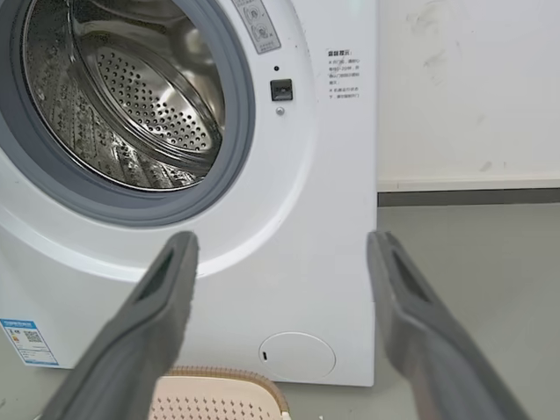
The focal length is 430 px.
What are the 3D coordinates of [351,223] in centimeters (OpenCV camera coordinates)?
(8.2, 1.5, 50.5)

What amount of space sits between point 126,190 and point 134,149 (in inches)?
9.82

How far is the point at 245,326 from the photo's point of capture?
617mm

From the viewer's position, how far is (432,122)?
3.356 feet

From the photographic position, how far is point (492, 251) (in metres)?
0.949

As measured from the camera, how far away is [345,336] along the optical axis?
1.978ft

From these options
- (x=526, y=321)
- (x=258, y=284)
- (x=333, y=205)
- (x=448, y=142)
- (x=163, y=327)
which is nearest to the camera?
(x=163, y=327)

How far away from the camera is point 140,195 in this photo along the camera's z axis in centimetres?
60.2

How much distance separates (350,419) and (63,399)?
2.157ft

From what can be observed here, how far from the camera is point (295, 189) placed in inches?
19.70

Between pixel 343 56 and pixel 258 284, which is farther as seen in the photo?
pixel 258 284

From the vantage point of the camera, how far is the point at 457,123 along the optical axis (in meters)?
1.017

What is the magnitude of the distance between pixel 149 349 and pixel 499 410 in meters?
0.060

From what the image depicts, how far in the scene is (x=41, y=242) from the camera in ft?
1.974

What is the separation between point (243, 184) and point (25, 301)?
415mm

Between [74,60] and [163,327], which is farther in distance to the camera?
[74,60]

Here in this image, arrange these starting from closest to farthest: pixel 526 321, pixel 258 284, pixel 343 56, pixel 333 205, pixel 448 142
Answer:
pixel 343 56 → pixel 333 205 → pixel 258 284 → pixel 526 321 → pixel 448 142

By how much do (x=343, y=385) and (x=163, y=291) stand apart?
2.203 ft

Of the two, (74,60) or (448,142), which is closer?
(74,60)

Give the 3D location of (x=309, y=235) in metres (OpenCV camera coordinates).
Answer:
(0.035, 0.031, 0.521)

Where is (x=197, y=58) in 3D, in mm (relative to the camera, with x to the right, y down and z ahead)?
(-158, -288, 826)

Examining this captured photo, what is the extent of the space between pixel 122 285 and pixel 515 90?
90.7cm

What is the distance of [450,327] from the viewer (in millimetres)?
81
